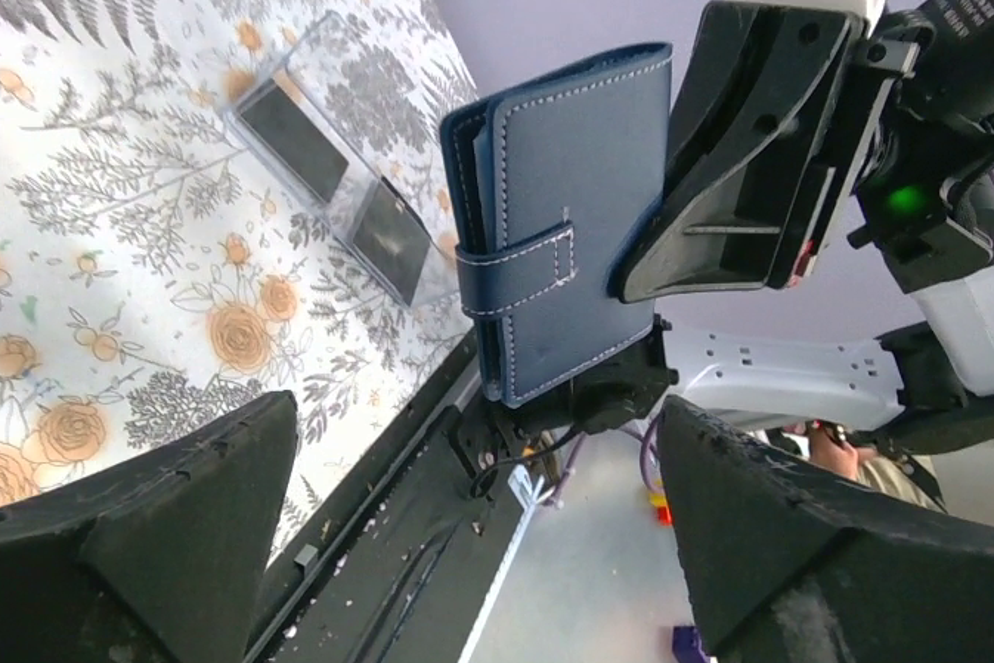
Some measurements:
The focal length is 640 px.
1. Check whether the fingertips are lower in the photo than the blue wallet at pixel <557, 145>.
Yep.
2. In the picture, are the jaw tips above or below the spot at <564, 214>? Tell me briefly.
The jaw tips appear below the spot at <564, 214> in the picture.
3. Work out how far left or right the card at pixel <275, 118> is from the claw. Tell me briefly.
Should be 140 mm left.
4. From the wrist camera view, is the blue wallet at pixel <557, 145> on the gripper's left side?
nope
